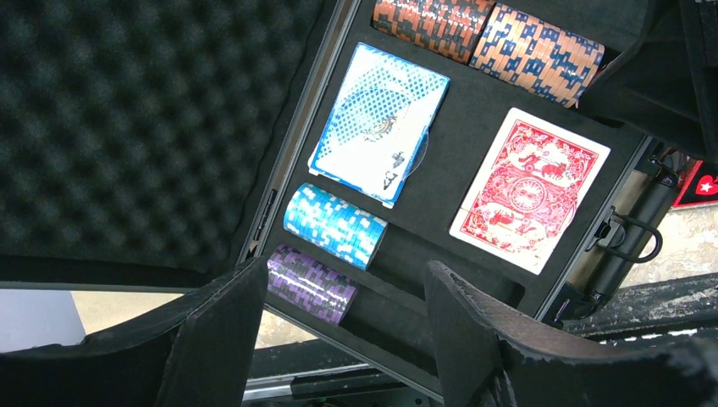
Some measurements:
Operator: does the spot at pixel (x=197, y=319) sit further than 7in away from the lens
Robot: no
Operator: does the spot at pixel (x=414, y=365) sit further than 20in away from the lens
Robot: no
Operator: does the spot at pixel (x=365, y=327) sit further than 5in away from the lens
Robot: yes
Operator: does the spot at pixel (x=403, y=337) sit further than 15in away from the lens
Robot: no
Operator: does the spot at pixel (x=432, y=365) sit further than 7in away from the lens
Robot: yes
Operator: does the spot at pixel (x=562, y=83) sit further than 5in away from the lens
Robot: yes
